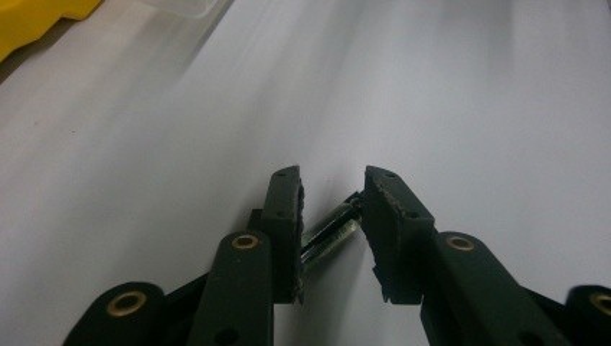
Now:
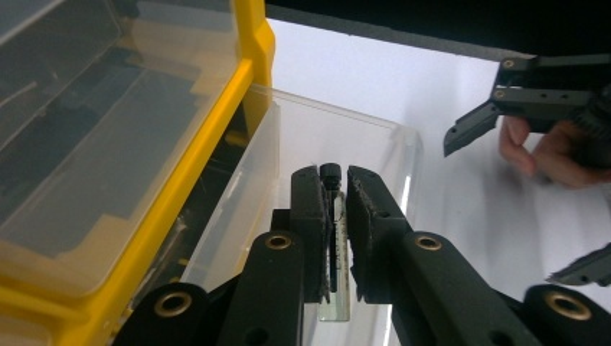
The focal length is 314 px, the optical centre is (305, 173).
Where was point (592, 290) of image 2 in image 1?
[573, 29]
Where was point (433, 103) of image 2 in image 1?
out of view
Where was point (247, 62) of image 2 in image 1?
out of view
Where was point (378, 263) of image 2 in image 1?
on the gripper
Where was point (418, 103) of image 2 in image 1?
out of view
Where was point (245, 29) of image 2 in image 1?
out of view
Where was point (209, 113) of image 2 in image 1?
out of view
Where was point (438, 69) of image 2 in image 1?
out of view
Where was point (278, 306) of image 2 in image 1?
on the gripper
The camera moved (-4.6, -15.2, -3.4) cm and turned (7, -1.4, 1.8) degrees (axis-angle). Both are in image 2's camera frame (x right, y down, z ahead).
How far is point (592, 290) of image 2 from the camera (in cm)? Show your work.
Same point in image 1: (573, 29)
Lens distortion: small
Without the rotation = (573, 29) rotated by (-7, 1.4, -1.8) degrees = (569, 63)
Parallax in y = 63 - 290 = -227 px
Pixels from centre = 63 - 173 = -110 px
Depth = (focal length × move down - pixels from centre × move ahead) / parallax = (314 × (-15.2) - (-110) × (-3.4)) / (-227) = (-4772.8 - 374) / (-227) = -5146.8 / (-227) = 22.7 cm
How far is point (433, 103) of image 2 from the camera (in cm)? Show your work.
Same point in image 1: out of view, so can't triangulate
Depth by eye ≈ 31.5 cm
